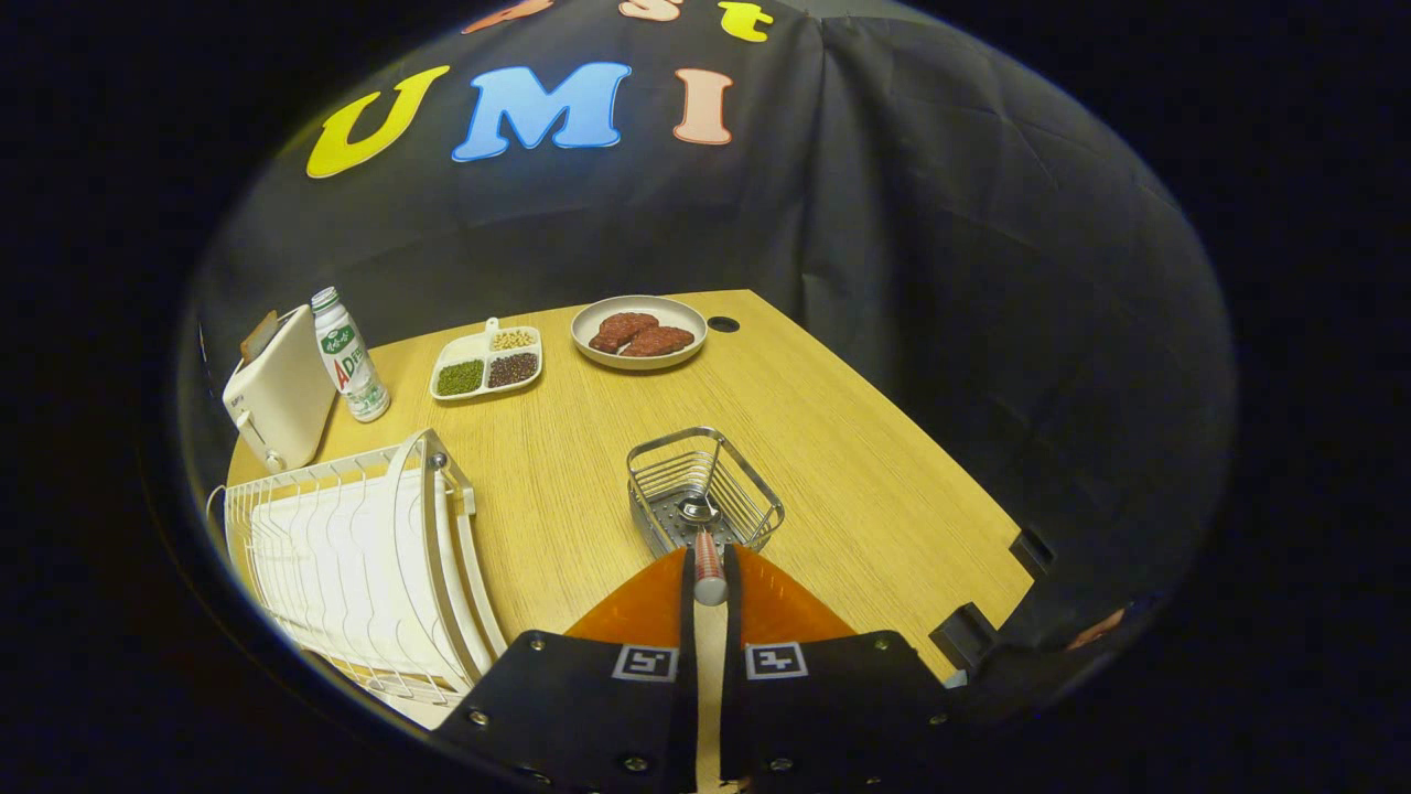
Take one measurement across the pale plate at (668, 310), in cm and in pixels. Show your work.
Physical size ≈ 20.4 cm
Edge pixels: (572, 333), (707, 333)
Size in pixels = 707 - 572 = 135 px
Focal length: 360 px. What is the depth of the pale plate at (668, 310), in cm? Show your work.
Depth = focal length * physical size / size in pixels = 360 * 20.4 / 135 = 54.4 cm
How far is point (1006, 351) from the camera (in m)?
0.569
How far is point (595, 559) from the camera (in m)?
0.252
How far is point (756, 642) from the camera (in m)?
0.075
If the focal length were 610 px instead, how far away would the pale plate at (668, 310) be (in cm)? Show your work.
Depth = focal length * physical size / size in pixels = 610 * 20.4 / 135 = 92.2 cm
